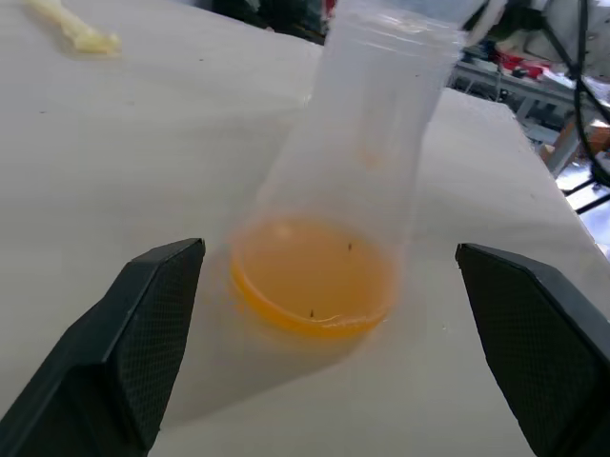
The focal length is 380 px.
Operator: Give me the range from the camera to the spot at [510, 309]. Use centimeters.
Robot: 7.8 centimeters.
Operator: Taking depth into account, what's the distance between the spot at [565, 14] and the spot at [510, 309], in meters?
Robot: 0.318 meters.
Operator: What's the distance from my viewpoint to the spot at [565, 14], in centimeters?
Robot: 28.6 centimeters.
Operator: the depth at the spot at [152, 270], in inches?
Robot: 2.9 inches.
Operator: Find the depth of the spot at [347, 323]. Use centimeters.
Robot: 16.5 centimeters.
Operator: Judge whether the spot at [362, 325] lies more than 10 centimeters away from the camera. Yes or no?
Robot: Yes.
